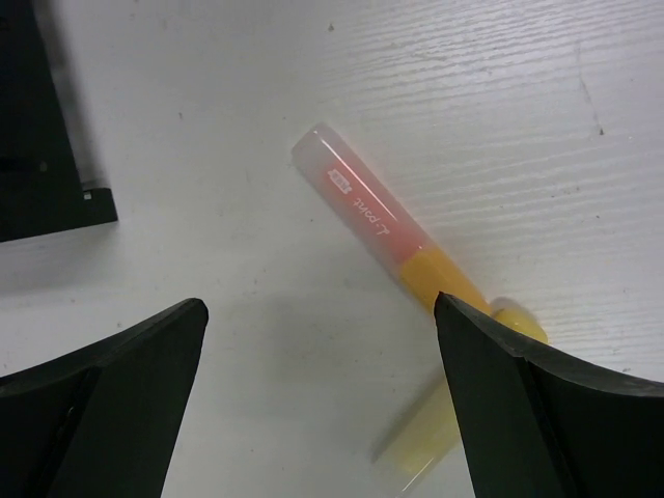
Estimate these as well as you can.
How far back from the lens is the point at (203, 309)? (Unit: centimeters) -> 14.7 cm
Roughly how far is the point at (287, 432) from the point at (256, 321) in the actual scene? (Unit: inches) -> 2.7 in
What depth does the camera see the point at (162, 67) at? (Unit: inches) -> 8.0 in
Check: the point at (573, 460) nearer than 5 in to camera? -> yes
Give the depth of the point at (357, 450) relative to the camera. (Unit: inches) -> 8.9 in
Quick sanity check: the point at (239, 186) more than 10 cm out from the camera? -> yes
